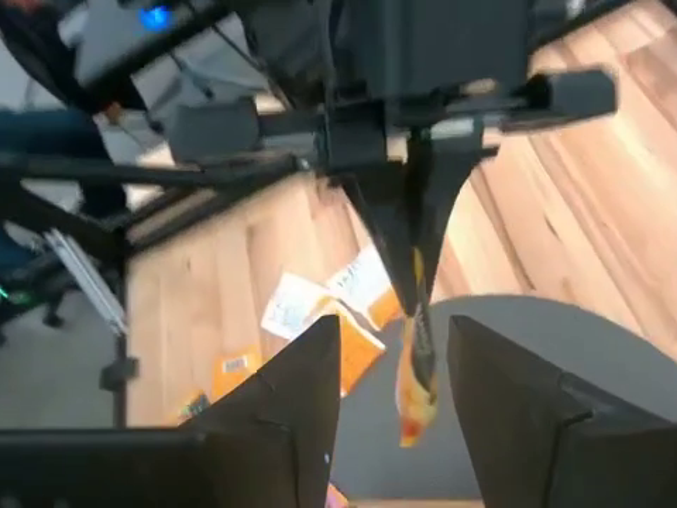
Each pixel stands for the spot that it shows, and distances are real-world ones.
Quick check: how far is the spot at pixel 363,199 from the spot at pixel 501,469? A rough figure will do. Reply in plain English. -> I get 13cm.
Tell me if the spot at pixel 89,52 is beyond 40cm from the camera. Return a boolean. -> true
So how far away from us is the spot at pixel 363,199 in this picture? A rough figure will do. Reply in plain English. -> That's 19cm.
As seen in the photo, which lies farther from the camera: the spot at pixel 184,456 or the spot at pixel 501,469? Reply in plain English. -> the spot at pixel 501,469
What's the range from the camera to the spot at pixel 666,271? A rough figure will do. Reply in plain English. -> Looks like 36cm.
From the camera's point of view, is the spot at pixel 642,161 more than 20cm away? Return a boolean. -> true
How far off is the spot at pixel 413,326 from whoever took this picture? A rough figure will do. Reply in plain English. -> The camera is 19cm from the spot at pixel 413,326.
